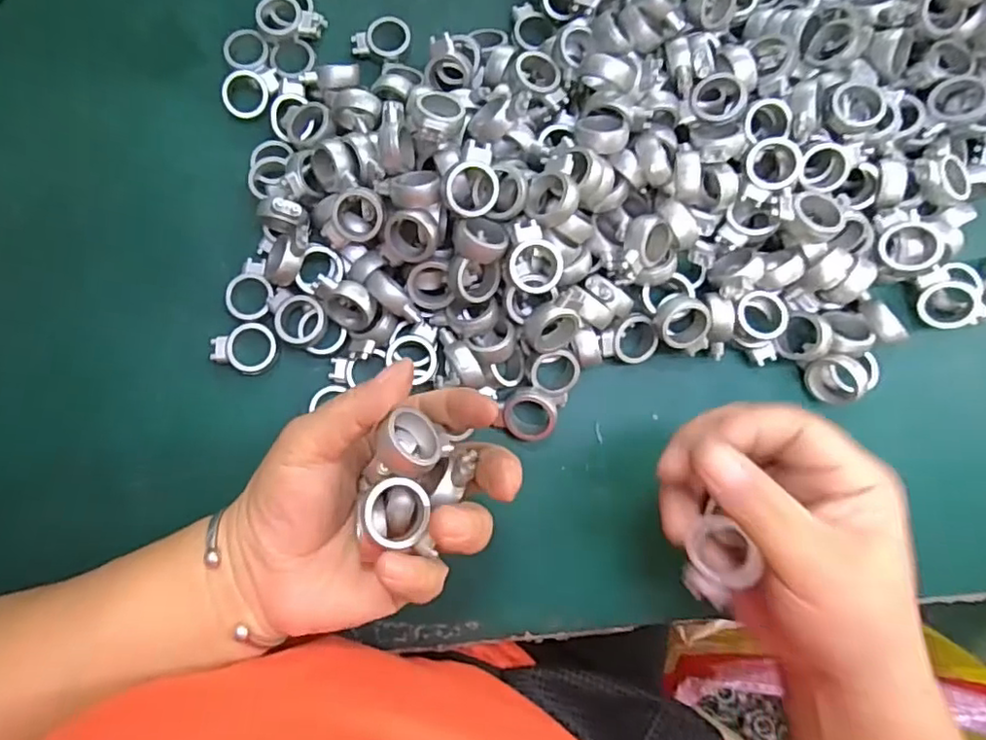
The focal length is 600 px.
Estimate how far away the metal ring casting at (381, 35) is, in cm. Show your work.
Edge pixels: (351, 39), (411, 39)
True size ≈ 3.5 cm
Apparent size = 411 - 351 = 60 px
Depth = focal length · true size / apparent size = 600 · 3.5 / 60 = 35.0 cm
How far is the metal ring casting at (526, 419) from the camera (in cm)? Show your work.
Edge pixels: (501, 414), (557, 414)
True size ≈ 2.9 cm
Apparent size = 557 - 501 = 56 px
Depth = focal length · true size / apparent size = 600 · 2.9 / 56 = 31.1 cm
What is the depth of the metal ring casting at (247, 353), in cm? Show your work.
Edge pixels: (210, 348), (278, 348)
True size ≈ 3.5 cm
Apparent size = 278 - 210 = 68 px
Depth = focal length · true size / apparent size = 600 · 3.5 / 68 = 30.9 cm
